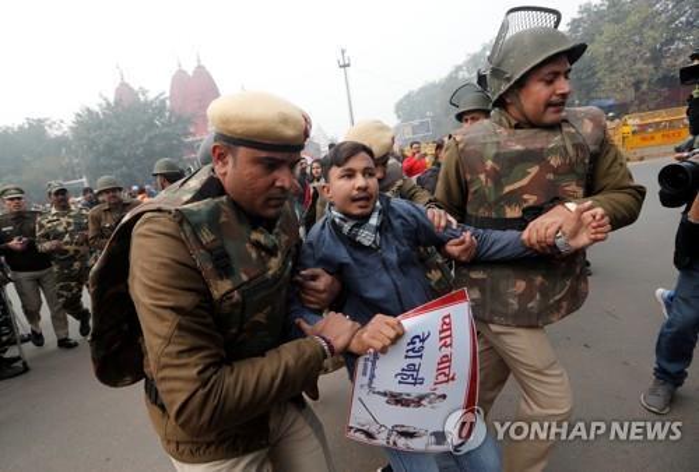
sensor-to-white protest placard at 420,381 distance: 1.6 m.
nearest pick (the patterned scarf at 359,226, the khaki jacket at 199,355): The khaki jacket.
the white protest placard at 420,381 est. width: 0.4 m.
